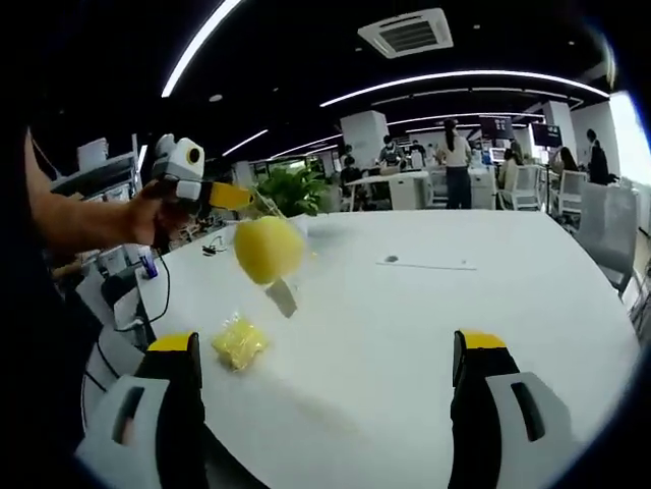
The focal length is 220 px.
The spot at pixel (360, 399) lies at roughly 22.8 cm from the camera.
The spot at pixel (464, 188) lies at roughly 229.1 cm from the camera.
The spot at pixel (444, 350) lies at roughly 26.6 cm from the camera.
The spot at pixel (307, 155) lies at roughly 591.7 cm from the camera.
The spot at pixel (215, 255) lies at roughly 103.7 cm from the camera.
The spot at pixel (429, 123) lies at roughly 525.8 cm from the camera.
